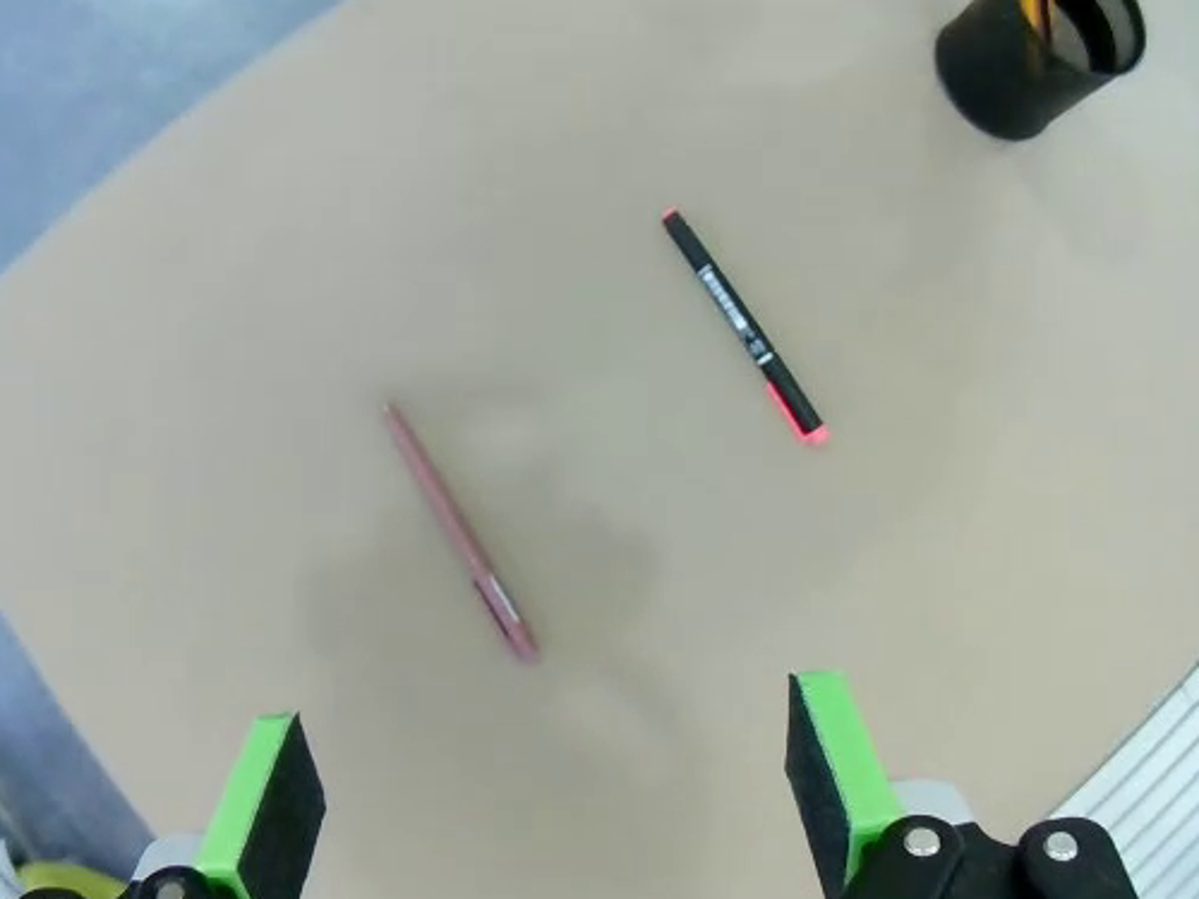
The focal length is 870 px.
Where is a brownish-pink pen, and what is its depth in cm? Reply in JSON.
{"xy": [459, 531], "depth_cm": 41.7}
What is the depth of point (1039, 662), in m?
0.421
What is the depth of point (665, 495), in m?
0.421
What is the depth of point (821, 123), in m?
0.420
